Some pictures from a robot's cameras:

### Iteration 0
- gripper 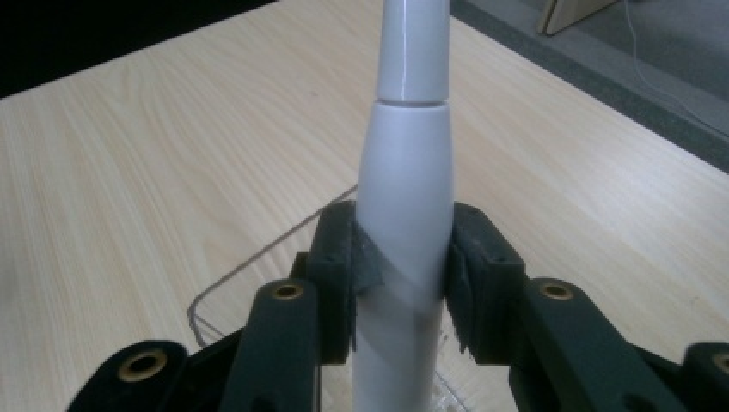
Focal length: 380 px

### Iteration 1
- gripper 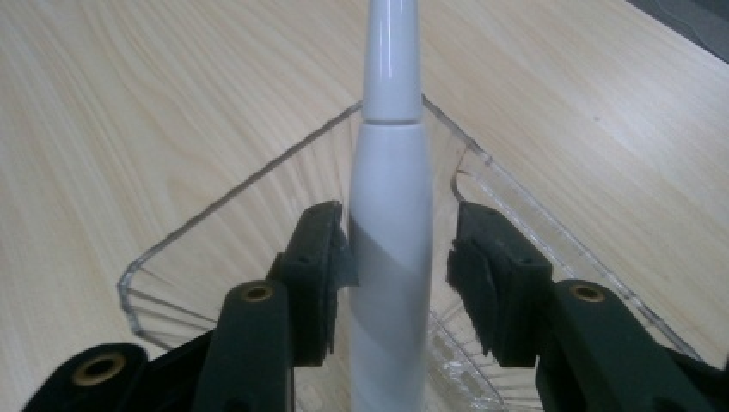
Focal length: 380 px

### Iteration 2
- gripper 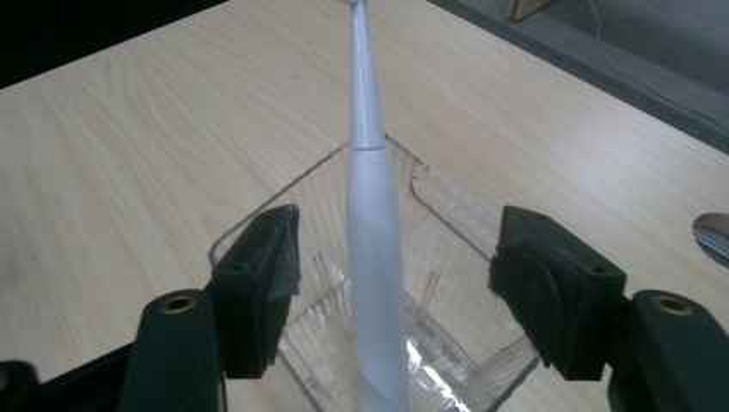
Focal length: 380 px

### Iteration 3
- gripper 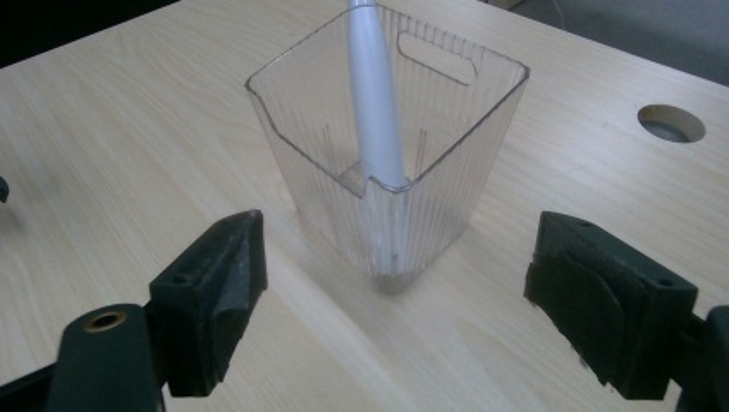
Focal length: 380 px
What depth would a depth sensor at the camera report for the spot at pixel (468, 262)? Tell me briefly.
9.5 inches.

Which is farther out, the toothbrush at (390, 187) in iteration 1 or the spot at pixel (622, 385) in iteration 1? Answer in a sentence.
That's the toothbrush at (390, 187) in iteration 1.

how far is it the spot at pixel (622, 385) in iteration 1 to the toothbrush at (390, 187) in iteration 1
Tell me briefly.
Estimated: 2.0 inches.

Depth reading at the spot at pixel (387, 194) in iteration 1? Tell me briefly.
3.2 inches, roughly.

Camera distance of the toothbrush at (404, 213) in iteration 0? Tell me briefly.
About 3.2 inches.

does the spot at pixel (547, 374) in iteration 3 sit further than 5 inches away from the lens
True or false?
True

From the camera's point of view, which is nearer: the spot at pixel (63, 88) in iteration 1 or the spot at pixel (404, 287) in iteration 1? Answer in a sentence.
That would be the spot at pixel (404, 287) in iteration 1.

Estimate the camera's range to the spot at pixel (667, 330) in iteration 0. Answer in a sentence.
It's about 8.9 inches away.

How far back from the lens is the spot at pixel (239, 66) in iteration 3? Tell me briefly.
Depth: 15.4 inches.

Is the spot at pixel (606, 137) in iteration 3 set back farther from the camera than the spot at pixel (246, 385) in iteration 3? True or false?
True

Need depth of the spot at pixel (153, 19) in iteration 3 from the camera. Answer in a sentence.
The camera is 18.3 inches from the spot at pixel (153, 19) in iteration 3.

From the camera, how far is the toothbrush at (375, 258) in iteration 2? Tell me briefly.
About 6.2 inches from the camera.

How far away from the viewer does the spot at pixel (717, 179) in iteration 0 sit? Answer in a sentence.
The spot at pixel (717, 179) in iteration 0 sits about 11.5 inches away.

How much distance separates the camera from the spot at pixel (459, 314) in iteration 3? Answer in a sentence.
I'd say 8.7 inches.

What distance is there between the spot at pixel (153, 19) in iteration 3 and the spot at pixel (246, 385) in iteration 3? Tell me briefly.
Looks like 18.4 inches.

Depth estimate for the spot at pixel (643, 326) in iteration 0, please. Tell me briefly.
Depth: 9.0 inches.

